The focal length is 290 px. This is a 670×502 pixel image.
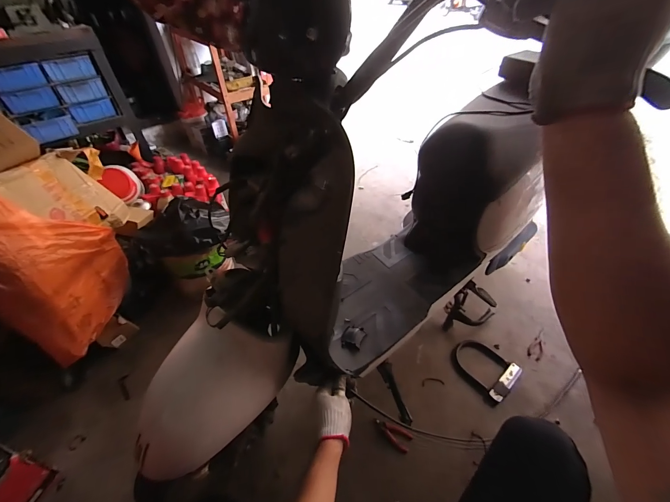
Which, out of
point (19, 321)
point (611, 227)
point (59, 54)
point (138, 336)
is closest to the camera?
point (611, 227)

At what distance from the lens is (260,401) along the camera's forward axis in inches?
21.72

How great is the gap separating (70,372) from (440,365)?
1321 millimetres

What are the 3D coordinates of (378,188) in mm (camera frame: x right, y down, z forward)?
(308, -445, 2053)

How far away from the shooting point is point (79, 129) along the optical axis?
155.2 centimetres

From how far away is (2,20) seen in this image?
1249 mm

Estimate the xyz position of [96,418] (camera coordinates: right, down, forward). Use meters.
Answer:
(-0.782, 0.549, 0.953)

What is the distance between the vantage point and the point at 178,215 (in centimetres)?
107.5

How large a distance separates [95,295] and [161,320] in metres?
0.31

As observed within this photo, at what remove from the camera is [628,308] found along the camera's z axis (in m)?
0.23

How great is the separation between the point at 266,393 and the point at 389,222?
1298 millimetres

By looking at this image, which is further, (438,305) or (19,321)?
(438,305)

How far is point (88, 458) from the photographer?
892mm

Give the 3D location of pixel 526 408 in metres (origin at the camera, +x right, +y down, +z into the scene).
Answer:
(0.643, 0.530, 0.976)

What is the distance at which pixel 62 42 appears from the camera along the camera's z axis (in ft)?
4.72

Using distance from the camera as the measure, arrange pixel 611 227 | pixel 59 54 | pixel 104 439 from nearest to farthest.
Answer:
1. pixel 611 227
2. pixel 104 439
3. pixel 59 54

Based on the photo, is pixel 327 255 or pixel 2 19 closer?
pixel 327 255

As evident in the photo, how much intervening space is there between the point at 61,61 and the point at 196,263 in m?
1.35

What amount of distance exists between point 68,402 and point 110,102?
1.55m

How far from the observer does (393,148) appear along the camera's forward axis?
2.75 metres

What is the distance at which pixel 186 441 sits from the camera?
0.48 m

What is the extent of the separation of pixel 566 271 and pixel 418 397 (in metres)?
0.92
